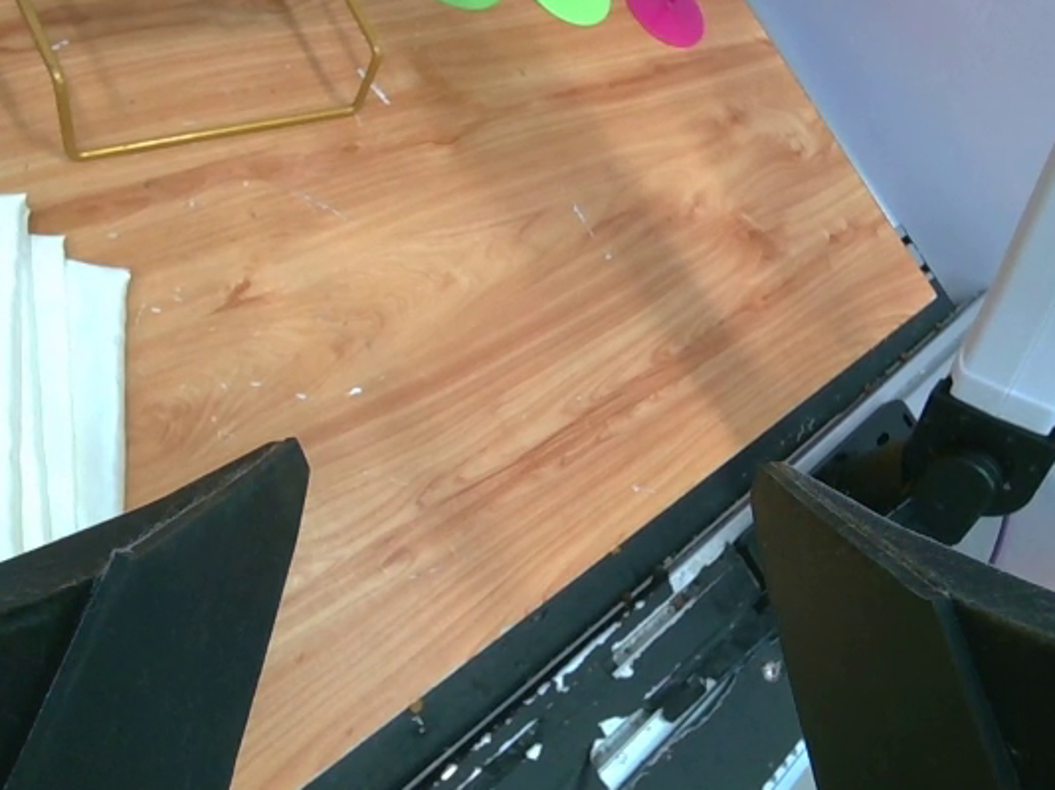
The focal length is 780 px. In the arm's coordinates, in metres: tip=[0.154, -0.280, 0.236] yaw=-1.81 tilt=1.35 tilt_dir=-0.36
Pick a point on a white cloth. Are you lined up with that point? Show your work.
White cloth: pixel (0, 329)
Spot straight below the gripper: (295, 616)
Gap right in the picture: about -0.131 m
Gap up in the picture: about 0.091 m
Picture right, in the arm's axes = (cos(yaw), sin(yaw)) = (cos(-1.81), sin(-1.81)) = (-0.237, -0.972)
Picture up, in the arm's axes = (-sin(yaw), cos(yaw)) = (0.972, -0.237)
Move = gap right * picture right + gap up * picture up = -0.131 * (-0.237, -0.972) + 0.091 * (0.972, -0.237) = (0.119, 0.106) m
New position = tip + move = (0.154, -0.280) + (0.119, 0.106) = (0.273, -0.174) m
Length of the move = sqrt(0.119^2 + 0.106^2) = 0.159 m
Lined up (within 0.02 m)? 0.159 >= 0.02, so no
